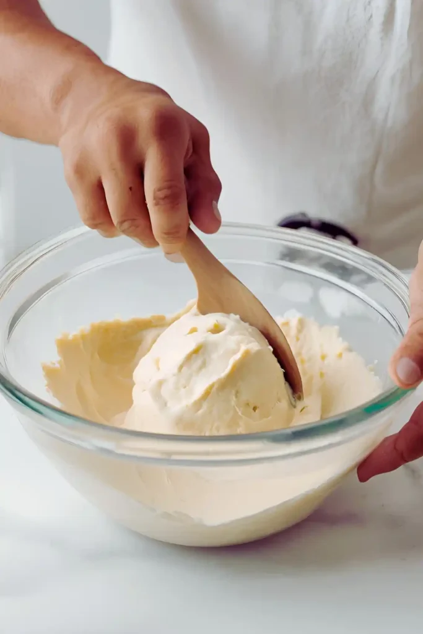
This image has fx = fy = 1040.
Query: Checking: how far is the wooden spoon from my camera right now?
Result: I'd say 60.2 centimeters.
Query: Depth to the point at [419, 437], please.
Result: Roughly 57.0 centimeters.
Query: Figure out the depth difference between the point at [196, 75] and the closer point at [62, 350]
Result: Just about 15.0 centimeters.
